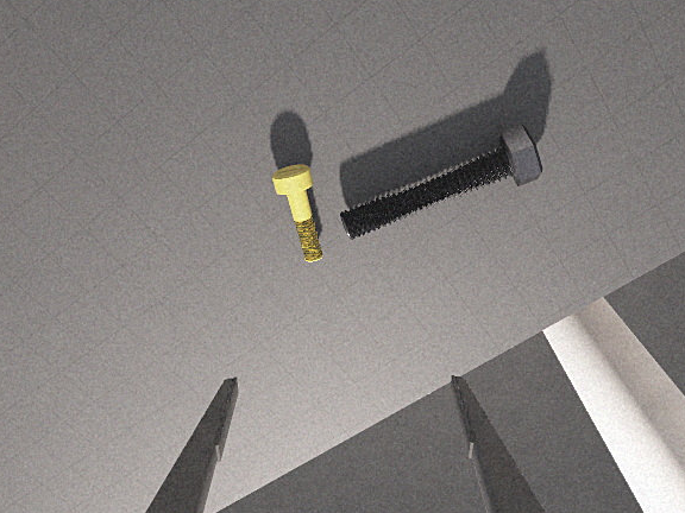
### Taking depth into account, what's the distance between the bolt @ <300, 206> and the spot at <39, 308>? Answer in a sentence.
The distance is about 6.6in.

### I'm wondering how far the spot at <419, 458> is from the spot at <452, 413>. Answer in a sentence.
It comes to 6.9in.

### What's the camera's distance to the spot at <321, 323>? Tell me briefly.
Somewhere near 12.6in.

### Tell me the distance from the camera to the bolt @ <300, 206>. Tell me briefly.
10.8in from the camera.

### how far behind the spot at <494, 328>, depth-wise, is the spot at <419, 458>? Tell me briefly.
45.6in.

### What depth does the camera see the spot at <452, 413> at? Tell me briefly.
55.5in.

